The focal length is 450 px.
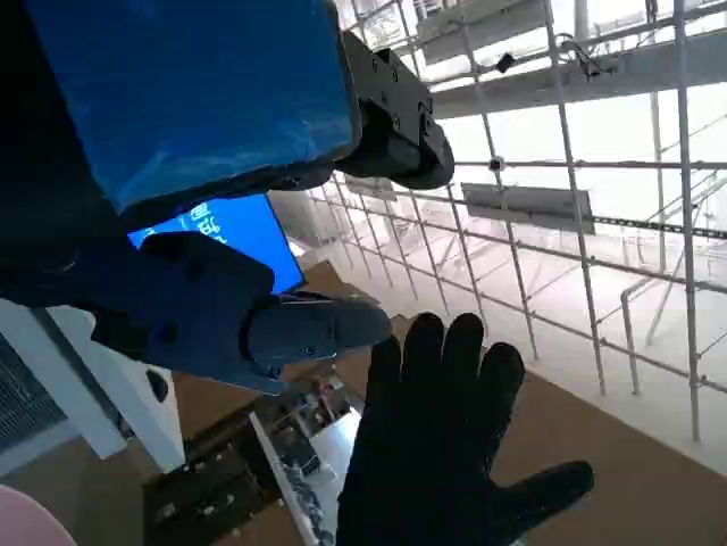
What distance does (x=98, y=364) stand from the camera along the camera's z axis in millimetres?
848

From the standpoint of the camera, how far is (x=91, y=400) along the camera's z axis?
0.871 metres

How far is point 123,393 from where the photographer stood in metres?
0.873

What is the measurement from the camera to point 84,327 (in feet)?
2.734

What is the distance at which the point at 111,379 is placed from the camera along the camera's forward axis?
86.2 cm

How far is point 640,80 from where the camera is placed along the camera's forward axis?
6.361ft

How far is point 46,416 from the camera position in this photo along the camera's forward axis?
0.954 metres

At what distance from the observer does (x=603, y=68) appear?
6.745 feet
